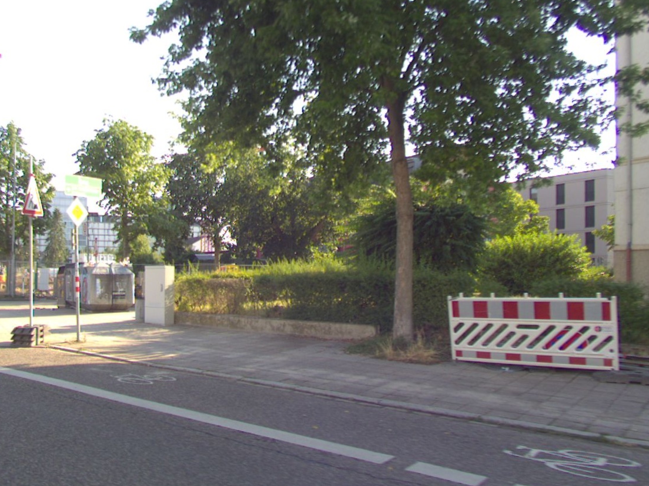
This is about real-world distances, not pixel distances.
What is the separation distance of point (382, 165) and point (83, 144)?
1572cm

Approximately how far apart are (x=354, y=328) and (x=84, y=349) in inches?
201

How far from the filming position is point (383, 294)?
37.8ft

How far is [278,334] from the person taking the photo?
12.5 metres

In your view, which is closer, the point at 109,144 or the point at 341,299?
the point at 341,299

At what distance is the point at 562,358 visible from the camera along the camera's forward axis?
8.63m

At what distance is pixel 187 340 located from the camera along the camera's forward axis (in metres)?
11.8

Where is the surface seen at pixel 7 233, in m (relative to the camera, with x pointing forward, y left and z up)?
(30.51, 17.69, 0.58)

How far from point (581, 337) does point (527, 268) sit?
53.4ft

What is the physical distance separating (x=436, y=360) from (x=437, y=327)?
1.70 meters

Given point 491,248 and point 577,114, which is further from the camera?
point 491,248

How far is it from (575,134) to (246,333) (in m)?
7.25

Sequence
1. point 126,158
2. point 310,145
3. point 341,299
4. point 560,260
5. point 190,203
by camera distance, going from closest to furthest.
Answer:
point 341,299 < point 310,145 < point 126,158 < point 560,260 < point 190,203

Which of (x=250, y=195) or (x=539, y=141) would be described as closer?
(x=539, y=141)

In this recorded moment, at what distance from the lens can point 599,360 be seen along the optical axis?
8462 millimetres

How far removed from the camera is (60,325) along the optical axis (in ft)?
45.3

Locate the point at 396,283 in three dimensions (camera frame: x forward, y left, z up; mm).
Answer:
(11298, -1298, -734)

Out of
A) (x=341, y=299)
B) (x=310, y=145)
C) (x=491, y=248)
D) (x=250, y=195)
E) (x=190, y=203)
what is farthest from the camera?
(x=190, y=203)

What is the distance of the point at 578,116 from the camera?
9.74 meters

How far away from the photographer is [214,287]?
45.3 feet

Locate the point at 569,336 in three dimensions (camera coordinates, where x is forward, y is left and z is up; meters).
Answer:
(9.35, -3.55, -1.34)

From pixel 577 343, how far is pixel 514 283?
55.6 feet

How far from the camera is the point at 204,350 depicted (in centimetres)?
1052
